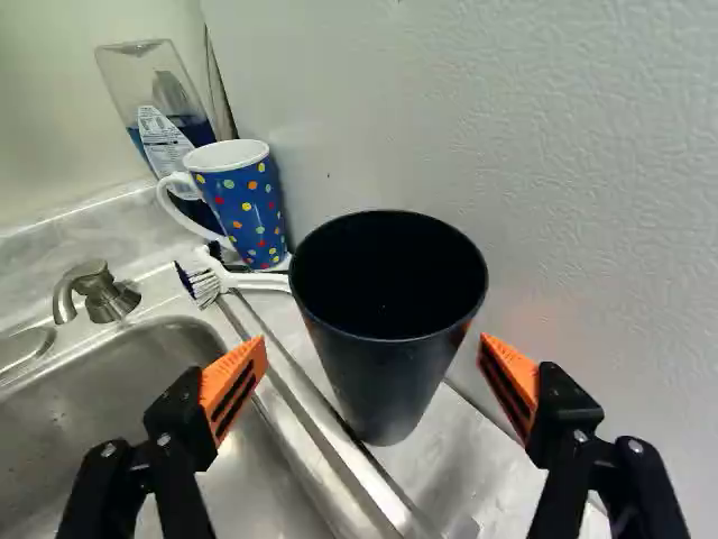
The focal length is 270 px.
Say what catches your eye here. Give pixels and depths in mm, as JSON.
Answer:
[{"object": "white-handled brush", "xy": [209, 281], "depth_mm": 304}, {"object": "white panel", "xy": [582, 158], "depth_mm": 105}, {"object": "glossy blue mug", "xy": [241, 209], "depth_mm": 297}, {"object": "pale counter", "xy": [456, 489], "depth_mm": 195}, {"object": "Black Cup", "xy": [386, 371], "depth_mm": 109}]

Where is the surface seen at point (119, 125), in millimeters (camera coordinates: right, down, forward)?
(-309, -192, 320)

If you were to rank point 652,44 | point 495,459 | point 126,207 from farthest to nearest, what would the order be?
point 126,207 → point 495,459 → point 652,44

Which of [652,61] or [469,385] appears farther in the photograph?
[469,385]

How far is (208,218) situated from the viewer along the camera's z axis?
352 millimetres

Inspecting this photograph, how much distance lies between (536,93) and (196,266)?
12.95 inches

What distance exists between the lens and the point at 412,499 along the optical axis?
192 millimetres

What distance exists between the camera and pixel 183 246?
404 millimetres

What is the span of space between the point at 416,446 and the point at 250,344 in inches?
6.08

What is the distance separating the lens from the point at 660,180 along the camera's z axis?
3.57 inches

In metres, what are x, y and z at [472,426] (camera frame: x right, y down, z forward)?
(0.087, 0.122, 0.223)

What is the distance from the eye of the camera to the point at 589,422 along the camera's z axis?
97 mm

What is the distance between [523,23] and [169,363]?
392 mm

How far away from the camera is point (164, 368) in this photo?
0.292 m

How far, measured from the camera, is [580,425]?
9.9 centimetres

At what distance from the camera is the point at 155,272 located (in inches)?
14.34

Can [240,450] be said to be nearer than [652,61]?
No

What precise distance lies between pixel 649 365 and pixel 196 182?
0.375m
